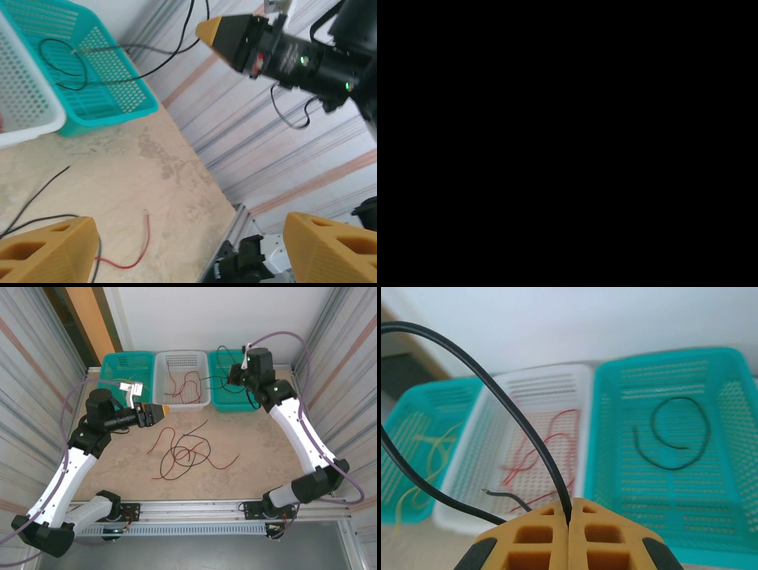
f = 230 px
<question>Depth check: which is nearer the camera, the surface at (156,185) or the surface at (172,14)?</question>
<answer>The surface at (156,185).</answer>
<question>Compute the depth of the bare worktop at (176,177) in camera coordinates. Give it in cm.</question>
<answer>Roughly 66.8 cm.</answer>
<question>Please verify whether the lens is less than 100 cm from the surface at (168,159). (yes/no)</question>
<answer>Yes.</answer>
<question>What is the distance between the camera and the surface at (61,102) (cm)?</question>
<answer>Roughly 39.1 cm.</answer>
